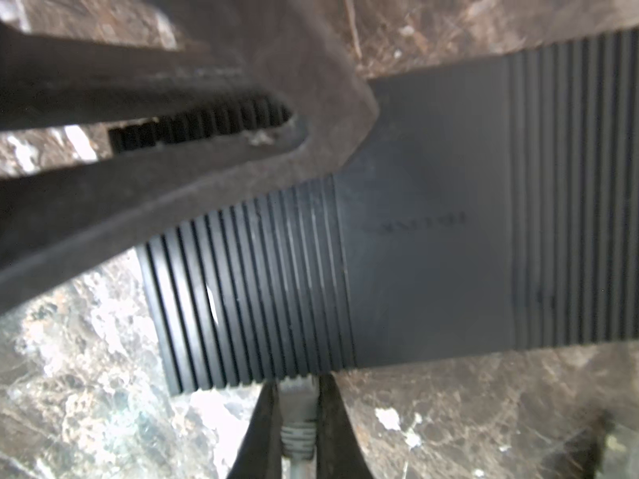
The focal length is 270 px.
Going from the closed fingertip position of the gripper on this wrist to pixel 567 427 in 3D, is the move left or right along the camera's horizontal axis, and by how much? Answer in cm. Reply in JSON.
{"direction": "right", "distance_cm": 9.8}

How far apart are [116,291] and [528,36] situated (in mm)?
154

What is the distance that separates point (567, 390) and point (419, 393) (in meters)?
0.052

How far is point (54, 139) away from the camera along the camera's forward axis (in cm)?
8.3

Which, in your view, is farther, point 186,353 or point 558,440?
point 558,440

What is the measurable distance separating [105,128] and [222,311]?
0.071m

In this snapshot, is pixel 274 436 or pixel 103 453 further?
pixel 103 453

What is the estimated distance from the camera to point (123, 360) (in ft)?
0.320

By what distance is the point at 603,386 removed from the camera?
0.103 metres

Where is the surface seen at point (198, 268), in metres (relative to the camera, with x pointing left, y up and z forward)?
(0.030, -0.007, 0.064)

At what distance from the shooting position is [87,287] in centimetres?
9.2

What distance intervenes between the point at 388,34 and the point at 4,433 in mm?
203

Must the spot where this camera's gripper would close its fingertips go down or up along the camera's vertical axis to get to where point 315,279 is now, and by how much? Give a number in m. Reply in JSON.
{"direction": "up", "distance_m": 0.041}

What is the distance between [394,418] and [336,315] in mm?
62

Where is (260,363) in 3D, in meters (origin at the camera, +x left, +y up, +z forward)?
(0.016, -0.031, 0.071)

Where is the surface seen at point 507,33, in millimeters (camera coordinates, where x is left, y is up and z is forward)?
(-54, 57, 83)

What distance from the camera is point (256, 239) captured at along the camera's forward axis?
0.063 meters

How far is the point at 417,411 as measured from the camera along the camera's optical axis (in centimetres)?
10.3

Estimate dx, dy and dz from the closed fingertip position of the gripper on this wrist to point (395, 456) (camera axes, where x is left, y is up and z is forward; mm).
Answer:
(-37, -28, 12)

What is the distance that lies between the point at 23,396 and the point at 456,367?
0.554ft

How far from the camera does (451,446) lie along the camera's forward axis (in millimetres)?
106

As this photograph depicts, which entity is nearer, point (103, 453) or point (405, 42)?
point (405, 42)

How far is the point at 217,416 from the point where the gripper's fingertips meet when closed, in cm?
3.6

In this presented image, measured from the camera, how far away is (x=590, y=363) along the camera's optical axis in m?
0.101

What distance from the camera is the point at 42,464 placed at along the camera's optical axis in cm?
10.5
